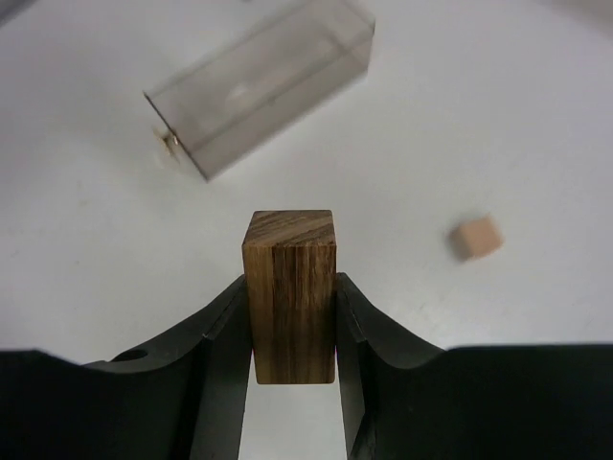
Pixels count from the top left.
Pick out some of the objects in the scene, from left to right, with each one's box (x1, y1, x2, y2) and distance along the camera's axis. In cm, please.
1. clear plastic box: [146, 0, 375, 179], 41.2 cm
2. small tan cube: [452, 217, 503, 260], 32.2 cm

